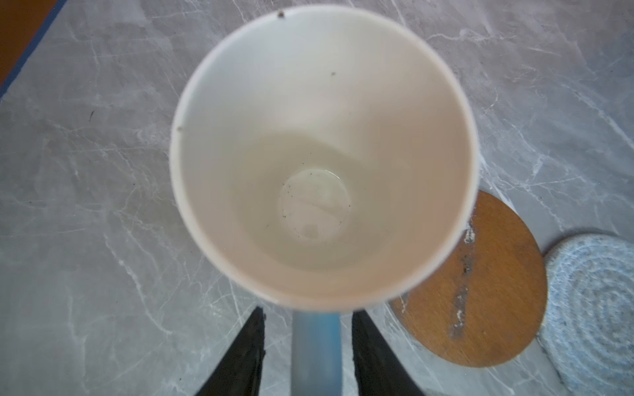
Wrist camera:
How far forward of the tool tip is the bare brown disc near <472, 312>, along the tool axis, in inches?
About 1.4 in
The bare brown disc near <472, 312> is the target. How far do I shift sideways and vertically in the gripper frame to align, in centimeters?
Right 10.8 cm, then down 4.2 cm
